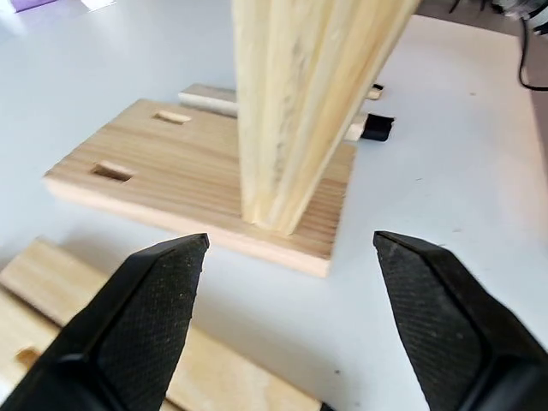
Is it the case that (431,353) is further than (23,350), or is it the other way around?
(23,350)

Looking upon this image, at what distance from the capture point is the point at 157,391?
0.064 meters

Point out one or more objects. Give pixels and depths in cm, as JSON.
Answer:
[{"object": "leg", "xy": [300, 103], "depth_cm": 10.4}]

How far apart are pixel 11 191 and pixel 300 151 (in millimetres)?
267

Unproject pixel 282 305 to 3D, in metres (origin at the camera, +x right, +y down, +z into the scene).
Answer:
(-0.001, 0.055, 0.174)

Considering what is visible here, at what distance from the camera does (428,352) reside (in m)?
0.066

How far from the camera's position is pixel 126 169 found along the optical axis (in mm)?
210

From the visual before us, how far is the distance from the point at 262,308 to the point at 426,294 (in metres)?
0.123

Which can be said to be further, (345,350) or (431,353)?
(345,350)

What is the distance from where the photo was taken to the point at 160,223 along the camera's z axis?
7.89 inches

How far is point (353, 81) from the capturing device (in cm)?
9.5

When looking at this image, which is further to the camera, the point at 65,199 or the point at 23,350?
the point at 65,199

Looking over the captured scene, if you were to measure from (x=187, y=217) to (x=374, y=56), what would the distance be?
149mm

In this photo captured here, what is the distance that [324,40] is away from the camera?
0.085 meters

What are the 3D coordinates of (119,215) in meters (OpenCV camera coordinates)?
(-0.135, -0.006, 0.214)

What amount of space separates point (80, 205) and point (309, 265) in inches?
7.84

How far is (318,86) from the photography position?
0.319 ft

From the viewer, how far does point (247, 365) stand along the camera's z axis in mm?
135
